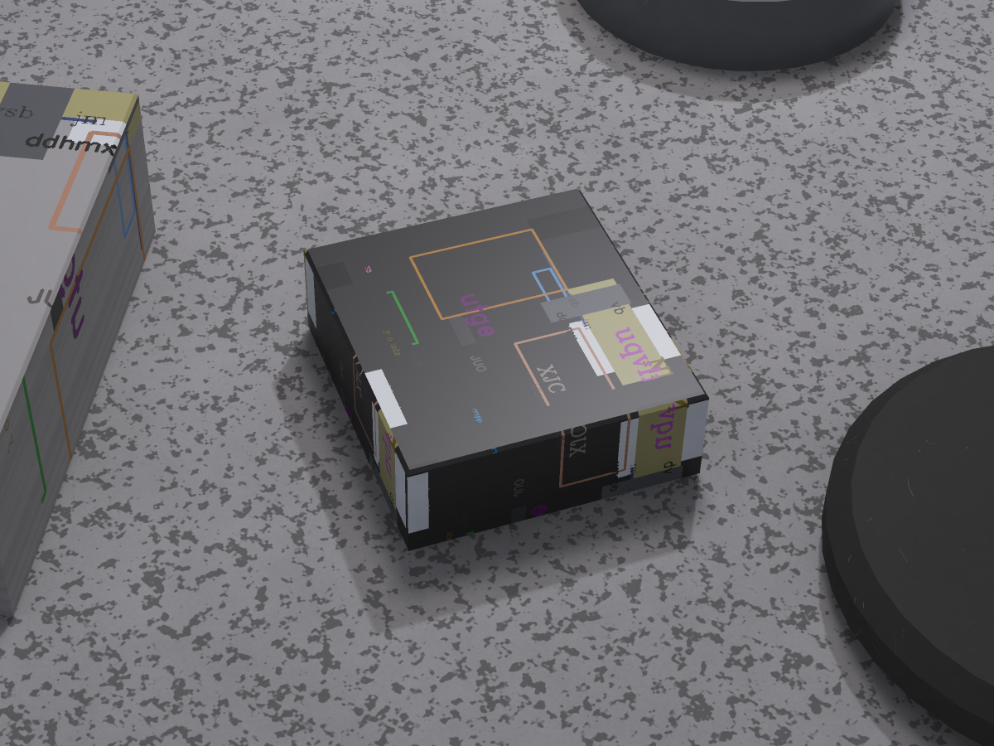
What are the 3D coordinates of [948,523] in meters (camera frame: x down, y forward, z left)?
(0.033, 0.460, -0.099)

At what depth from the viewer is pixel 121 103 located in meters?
0.516

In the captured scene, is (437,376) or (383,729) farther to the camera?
(437,376)

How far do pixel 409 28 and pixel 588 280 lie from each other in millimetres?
151

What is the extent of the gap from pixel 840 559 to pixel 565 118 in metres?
0.183

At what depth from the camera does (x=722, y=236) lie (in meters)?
0.555

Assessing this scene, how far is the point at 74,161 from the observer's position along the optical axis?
0.500 metres

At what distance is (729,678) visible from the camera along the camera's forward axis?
1.479ft

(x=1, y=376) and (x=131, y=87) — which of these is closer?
(x=1, y=376)

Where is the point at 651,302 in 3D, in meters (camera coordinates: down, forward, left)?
(-0.018, 0.536, -0.040)

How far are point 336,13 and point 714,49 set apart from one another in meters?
0.113

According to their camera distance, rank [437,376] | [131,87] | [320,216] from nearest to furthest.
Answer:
[437,376]
[320,216]
[131,87]

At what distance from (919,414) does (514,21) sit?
0.203 m

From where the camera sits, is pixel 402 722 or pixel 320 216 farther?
pixel 320 216

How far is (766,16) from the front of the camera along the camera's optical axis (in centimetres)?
59.5

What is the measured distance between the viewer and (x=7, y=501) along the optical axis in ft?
1.463

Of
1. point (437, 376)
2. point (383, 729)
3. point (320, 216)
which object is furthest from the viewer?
point (320, 216)

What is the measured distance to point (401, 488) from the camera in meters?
0.465

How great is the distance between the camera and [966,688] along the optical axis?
0.430 m

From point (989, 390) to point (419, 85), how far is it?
19.6 cm

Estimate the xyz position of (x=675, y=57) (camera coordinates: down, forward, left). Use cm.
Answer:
(-9.2, 60.9, -5.2)

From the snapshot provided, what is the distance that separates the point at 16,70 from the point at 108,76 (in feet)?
0.088

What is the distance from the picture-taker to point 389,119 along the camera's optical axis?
588mm
